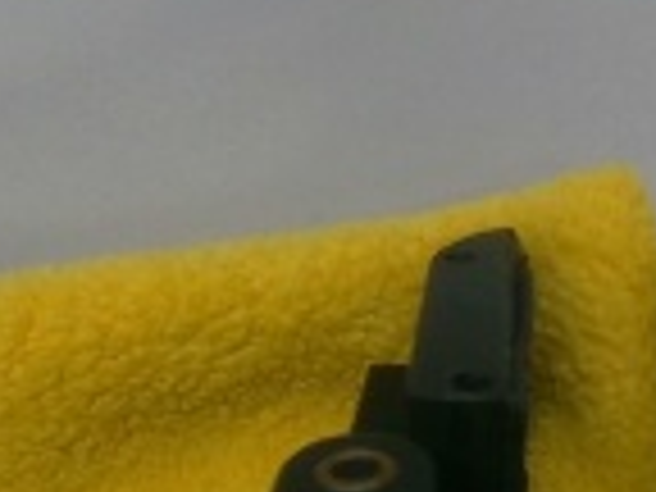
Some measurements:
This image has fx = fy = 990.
Estimate the distance from the camera to pixel (143, 143).
a: 9 centimetres b: 14 centimetres
b
Depth to pixel (211, 284), please.
a: 19 centimetres b: 62 centimetres c: 34 centimetres d: 10 centimetres
d
Who's closer to the camera, pixel (603, 298) or pixel (444, 485)?
a: pixel (444, 485) b: pixel (603, 298)
a
need distance pixel (603, 298) to pixel (353, 148)
a: 10 centimetres b: 5 centimetres
b
Depth estimate for pixel (157, 384), please.
a: 3 centimetres b: 4 centimetres c: 10 centimetres d: 7 centimetres
c
11 centimetres — is pixel (198, 11) closer than that to the camera?
a: No b: Yes
a
What's the 3D distance pixel (211, 284) to pixel (444, 485)?
a: 8 centimetres b: 4 centimetres c: 6 centimetres d: 12 centimetres
b
